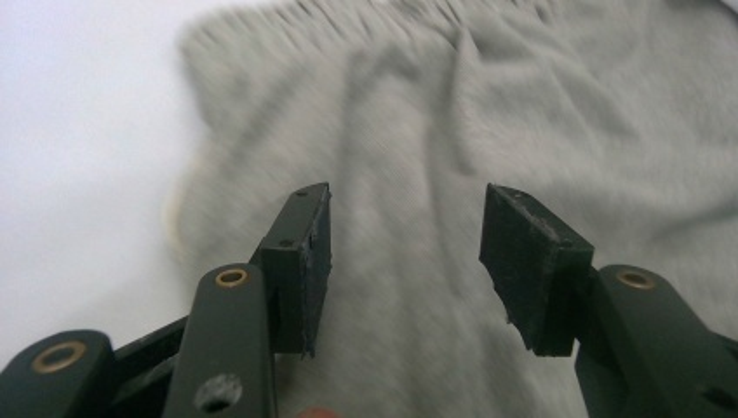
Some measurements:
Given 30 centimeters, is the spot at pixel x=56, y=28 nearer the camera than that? Yes.
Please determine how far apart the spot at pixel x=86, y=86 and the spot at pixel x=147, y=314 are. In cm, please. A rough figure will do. approx 10 centimeters
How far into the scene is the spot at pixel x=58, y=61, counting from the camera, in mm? Close to 148 millimeters.
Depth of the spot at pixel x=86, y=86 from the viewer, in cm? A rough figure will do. About 14 centimeters.
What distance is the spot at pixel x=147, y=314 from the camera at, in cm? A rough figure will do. I'd estimate 11 centimeters.
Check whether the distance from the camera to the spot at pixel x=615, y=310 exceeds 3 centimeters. Yes.
